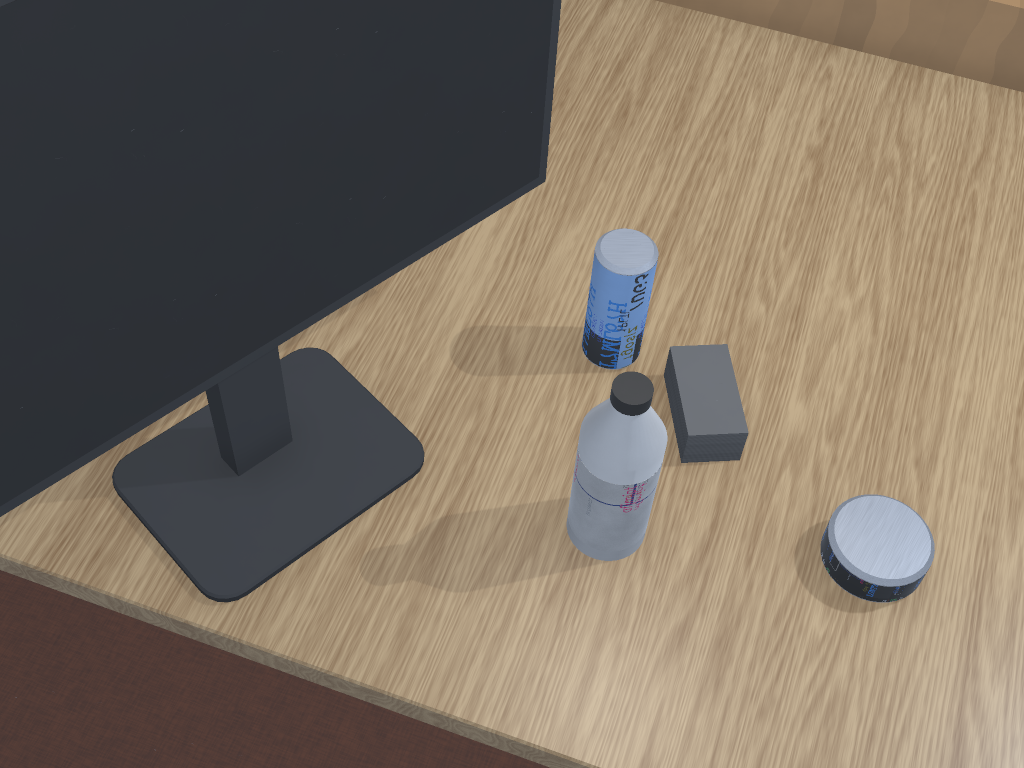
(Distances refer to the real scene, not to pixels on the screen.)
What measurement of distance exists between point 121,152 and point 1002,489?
0.772 m

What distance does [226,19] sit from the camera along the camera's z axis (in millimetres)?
742

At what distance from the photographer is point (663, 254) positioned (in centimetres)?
126.0

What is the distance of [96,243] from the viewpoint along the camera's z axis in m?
0.781

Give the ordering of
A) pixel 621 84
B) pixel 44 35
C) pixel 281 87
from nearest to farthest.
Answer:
1. pixel 44 35
2. pixel 281 87
3. pixel 621 84

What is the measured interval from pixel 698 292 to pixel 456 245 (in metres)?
0.237

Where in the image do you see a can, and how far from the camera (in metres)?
(877,548), 1.027 metres

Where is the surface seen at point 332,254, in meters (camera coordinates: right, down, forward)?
(-0.132, -0.095, 0.953)

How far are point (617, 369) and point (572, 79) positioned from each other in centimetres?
40.2

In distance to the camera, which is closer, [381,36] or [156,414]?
[381,36]

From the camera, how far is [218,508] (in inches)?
41.40

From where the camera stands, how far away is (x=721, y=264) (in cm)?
125.5

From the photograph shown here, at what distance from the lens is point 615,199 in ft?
4.275

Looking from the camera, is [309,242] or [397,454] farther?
[397,454]

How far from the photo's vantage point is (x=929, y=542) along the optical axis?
3.387 feet

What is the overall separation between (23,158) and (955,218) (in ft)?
3.070

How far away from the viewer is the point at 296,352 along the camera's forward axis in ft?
3.783

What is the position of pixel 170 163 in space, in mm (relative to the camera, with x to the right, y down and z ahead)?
(-206, -133, 782)
